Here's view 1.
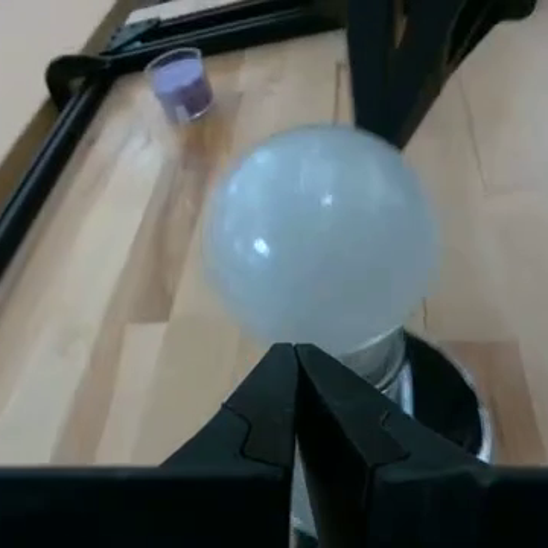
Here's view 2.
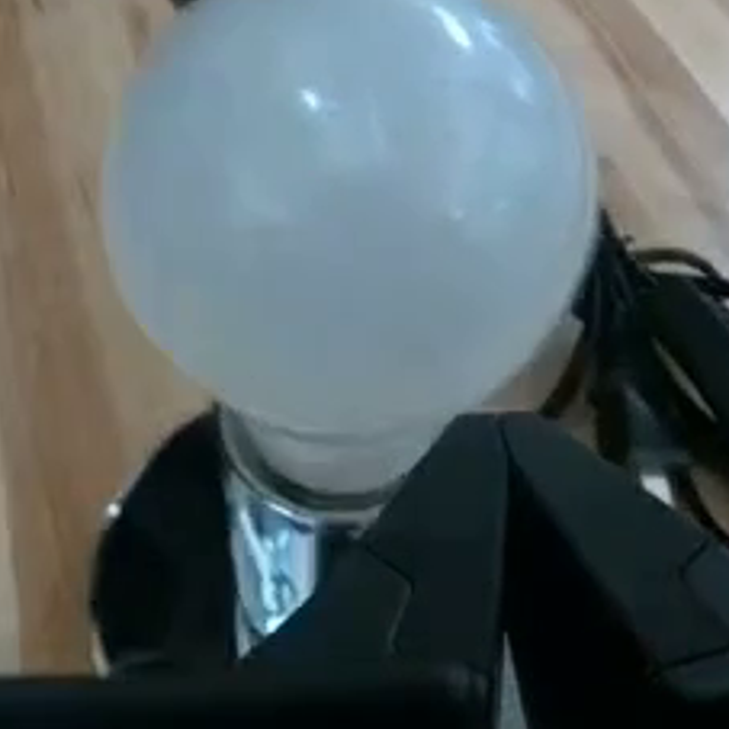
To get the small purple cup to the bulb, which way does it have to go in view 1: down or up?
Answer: Down.
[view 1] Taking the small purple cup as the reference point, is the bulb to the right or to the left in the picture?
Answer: Right.
